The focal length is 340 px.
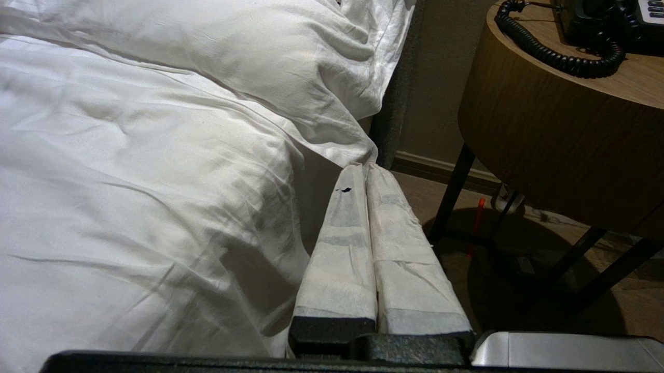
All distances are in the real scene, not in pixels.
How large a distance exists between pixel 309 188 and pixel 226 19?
195 millimetres

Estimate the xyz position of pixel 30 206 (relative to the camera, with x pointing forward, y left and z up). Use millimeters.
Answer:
(231, 209, -11)

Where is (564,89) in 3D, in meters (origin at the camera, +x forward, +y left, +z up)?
(0.347, -0.240, 0.106)

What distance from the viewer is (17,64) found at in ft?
1.234

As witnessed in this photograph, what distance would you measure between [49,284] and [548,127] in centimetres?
46.9

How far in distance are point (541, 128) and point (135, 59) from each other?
0.472m

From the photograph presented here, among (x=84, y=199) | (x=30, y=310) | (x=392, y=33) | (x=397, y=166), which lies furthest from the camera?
(x=397, y=166)

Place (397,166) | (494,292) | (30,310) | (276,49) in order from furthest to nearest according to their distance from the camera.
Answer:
(397,166), (494,292), (276,49), (30,310)

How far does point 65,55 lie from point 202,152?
0.852 feet

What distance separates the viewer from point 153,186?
0.843 feet

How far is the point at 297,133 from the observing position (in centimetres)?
35.2

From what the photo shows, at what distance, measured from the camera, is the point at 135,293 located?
0.695 feet

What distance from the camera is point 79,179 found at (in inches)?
9.89

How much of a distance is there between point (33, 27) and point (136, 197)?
0.361m

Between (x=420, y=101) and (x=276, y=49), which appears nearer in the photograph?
(x=276, y=49)

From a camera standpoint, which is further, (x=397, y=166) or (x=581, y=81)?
(x=397, y=166)

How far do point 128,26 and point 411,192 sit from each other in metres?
0.850

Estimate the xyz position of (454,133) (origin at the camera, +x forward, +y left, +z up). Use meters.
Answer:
(0.968, -0.348, 0.166)

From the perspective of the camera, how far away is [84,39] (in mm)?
397

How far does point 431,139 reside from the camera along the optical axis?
3.310 feet

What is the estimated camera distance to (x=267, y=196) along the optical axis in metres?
0.309

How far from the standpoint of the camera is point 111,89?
1.120 feet
